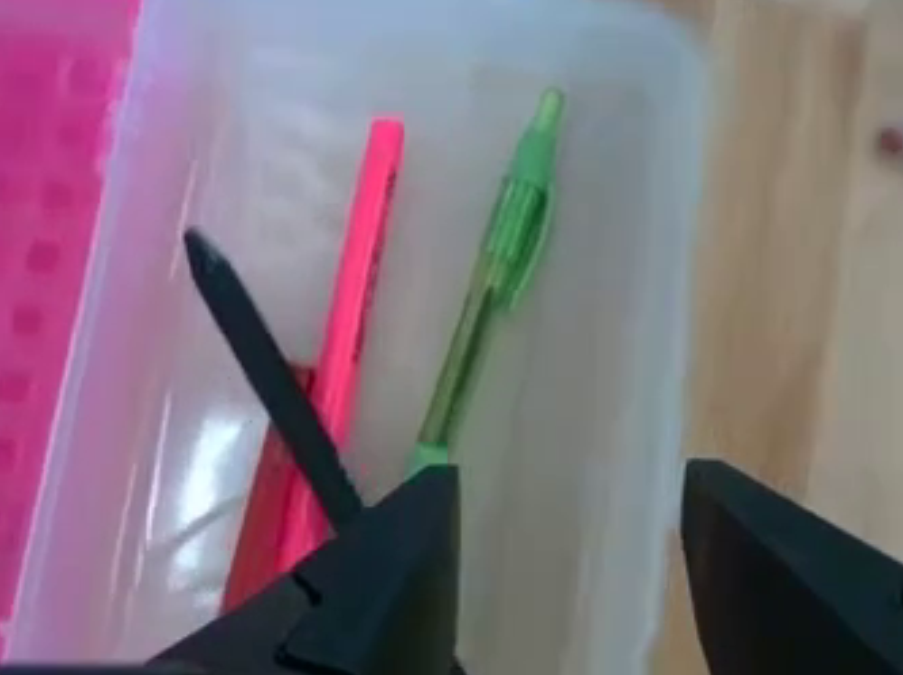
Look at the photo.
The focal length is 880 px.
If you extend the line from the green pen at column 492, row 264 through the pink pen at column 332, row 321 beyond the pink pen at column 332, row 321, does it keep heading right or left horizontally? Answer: Left
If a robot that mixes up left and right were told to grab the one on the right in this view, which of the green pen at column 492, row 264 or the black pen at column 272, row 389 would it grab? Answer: The black pen
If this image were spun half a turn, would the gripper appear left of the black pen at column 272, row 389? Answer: Yes
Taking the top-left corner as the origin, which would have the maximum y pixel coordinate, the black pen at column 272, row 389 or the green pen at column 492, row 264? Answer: The black pen
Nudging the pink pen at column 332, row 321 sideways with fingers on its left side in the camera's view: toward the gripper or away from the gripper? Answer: Toward the gripper
